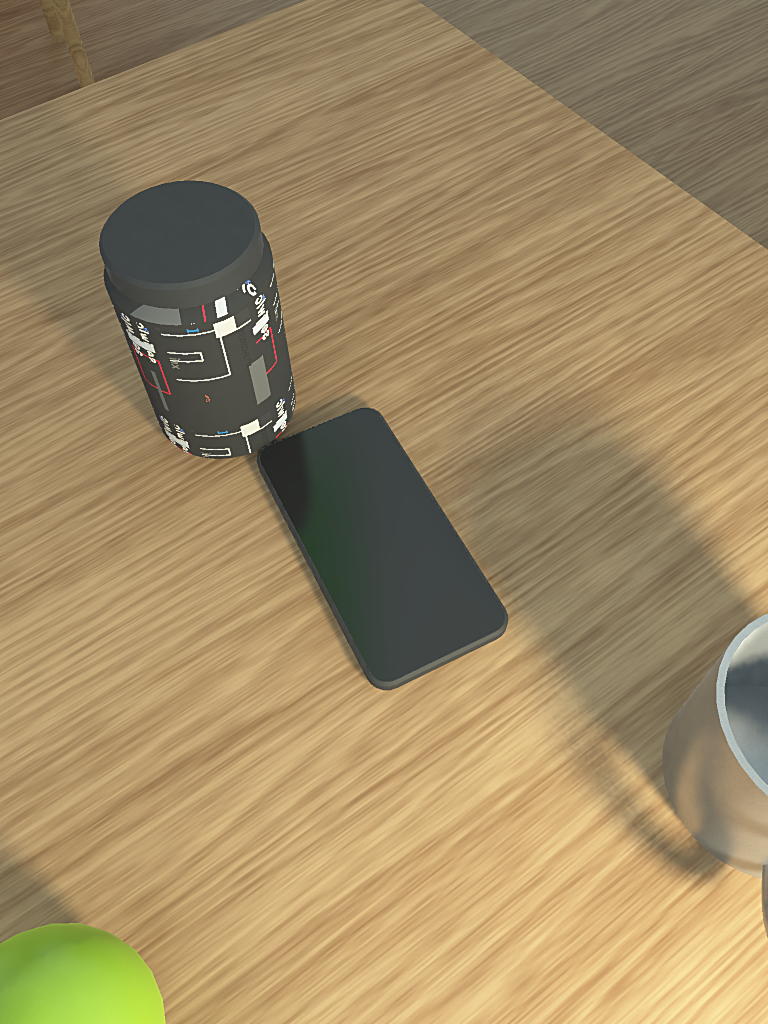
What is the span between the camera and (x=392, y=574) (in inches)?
17.26

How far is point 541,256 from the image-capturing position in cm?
56.9

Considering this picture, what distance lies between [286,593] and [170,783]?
4.16 inches

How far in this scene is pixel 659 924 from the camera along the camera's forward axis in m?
0.359

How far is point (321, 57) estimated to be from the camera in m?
0.696

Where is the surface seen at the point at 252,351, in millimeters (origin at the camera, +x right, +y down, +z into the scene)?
(-64, -78, 426)

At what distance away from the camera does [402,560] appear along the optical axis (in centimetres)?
44.3

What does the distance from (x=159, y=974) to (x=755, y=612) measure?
0.316 m

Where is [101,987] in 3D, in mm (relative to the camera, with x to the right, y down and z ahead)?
(-95, 160, 295)

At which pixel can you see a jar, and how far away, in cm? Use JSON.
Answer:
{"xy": [201, 315], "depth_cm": 39.4}

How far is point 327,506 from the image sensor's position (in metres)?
0.461

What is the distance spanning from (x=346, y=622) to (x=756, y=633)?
183 mm

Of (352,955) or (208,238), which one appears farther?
(208,238)

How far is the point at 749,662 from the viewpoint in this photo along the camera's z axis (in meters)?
0.383

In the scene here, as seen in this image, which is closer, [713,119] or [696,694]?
[696,694]

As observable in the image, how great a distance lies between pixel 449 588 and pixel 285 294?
0.235 meters

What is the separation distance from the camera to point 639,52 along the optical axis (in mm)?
1846

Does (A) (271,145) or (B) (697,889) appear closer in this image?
(B) (697,889)
